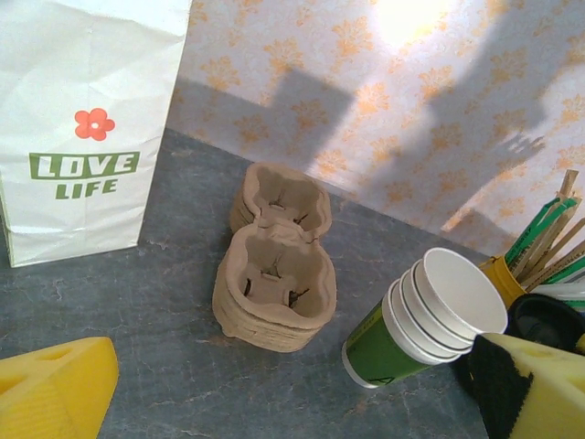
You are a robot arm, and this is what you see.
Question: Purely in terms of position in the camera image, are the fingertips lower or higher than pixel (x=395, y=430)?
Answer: higher

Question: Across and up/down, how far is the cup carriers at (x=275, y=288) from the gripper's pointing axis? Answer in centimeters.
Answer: 1.8cm left, then 15.1cm down

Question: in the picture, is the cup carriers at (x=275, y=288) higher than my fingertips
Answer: yes

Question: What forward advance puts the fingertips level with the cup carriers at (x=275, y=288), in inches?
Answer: 9.1in

